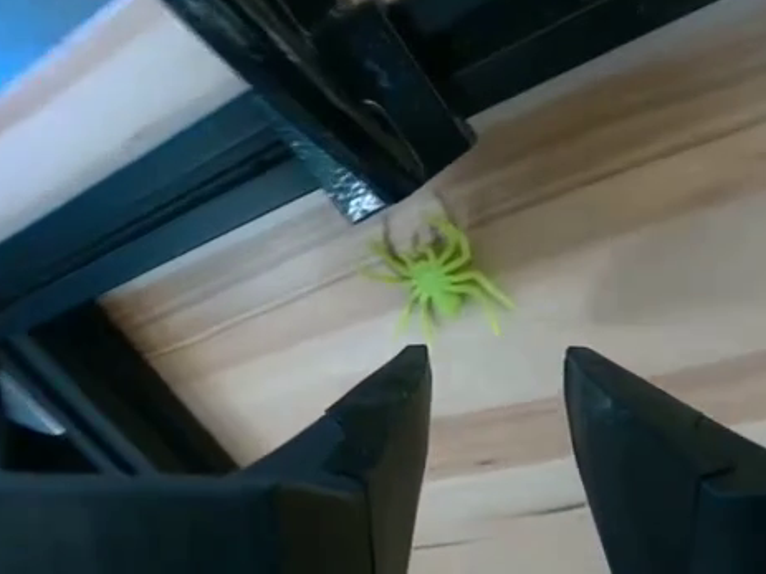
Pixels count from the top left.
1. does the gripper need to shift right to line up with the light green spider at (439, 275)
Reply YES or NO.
NO.
